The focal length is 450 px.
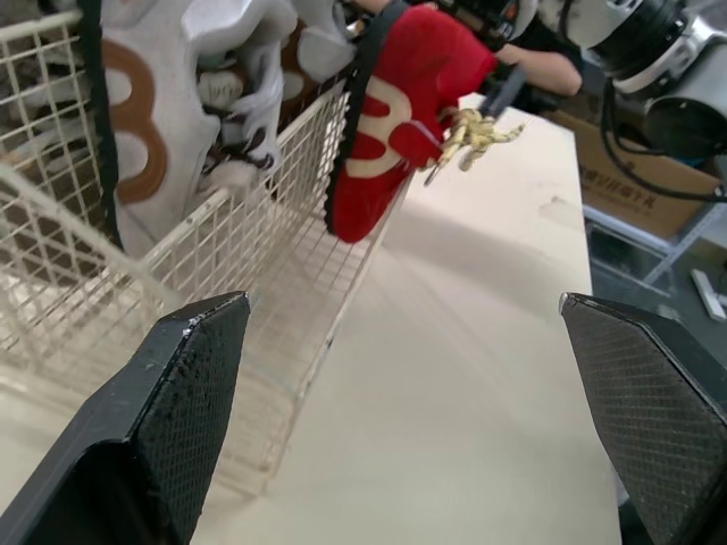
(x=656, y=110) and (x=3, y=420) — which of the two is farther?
(x=656, y=110)

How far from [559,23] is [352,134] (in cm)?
20.1

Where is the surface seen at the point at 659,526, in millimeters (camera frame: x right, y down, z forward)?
(44, 38, 66)

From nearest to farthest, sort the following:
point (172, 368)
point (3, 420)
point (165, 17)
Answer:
point (172, 368) < point (165, 17) < point (3, 420)

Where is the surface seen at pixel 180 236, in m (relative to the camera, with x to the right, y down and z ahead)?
(-0.064, -0.012, 0.154)

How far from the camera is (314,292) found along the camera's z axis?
1.134 feet

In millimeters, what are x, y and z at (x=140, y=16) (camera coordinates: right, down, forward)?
(-78, -87, 152)

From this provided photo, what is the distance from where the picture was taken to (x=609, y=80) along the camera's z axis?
1.245 ft

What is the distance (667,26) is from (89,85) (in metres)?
0.366

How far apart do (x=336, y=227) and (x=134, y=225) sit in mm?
148

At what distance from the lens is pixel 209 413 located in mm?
76

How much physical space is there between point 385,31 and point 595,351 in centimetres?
20.5

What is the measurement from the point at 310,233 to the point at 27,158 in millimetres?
223

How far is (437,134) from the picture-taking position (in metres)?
0.251

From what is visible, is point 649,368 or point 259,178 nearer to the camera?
point 649,368

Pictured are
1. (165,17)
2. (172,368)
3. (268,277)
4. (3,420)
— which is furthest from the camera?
(268,277)

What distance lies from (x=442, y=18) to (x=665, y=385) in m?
0.221

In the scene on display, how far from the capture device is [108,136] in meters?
0.173

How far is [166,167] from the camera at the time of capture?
0.561 feet

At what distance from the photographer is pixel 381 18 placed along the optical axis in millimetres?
232

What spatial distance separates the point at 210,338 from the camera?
78mm

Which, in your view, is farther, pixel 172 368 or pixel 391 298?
pixel 391 298

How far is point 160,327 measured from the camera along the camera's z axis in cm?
7.4
